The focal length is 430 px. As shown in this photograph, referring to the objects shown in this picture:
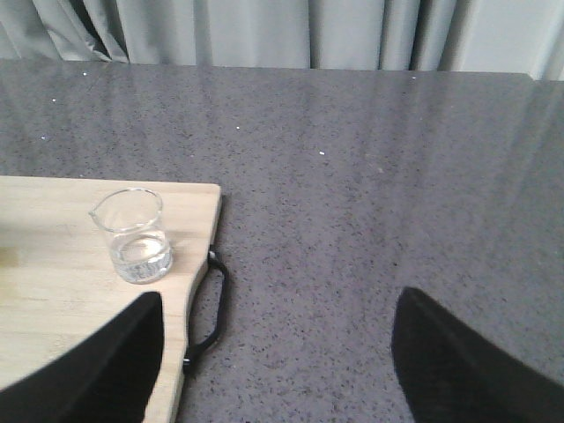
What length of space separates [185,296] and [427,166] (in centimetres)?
31.6

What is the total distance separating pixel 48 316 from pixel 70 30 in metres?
0.52

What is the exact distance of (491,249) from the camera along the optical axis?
39.9 cm

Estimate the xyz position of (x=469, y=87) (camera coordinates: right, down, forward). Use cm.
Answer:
(27.8, -17.3, 65.7)

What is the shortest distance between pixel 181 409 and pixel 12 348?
12.2 cm

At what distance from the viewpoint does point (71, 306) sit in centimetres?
32.1

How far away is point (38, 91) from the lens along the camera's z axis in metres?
0.62

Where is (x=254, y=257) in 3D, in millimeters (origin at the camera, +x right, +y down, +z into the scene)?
(-28, 50, 385)

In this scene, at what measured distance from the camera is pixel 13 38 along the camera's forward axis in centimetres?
67.8

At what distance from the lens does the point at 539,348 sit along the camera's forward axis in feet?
1.06

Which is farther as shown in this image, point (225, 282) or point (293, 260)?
point (293, 260)

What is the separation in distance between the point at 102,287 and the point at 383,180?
0.30 m

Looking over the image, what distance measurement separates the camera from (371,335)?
32.7 centimetres

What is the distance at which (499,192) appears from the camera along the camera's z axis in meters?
0.47

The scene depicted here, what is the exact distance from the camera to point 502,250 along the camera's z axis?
399 millimetres

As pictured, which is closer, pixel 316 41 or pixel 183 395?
pixel 183 395

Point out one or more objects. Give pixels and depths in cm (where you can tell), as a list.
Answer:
- grey tabletop (370,175): 48.4 cm
- beaker (134,235)

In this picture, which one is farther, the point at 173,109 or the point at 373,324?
the point at 173,109
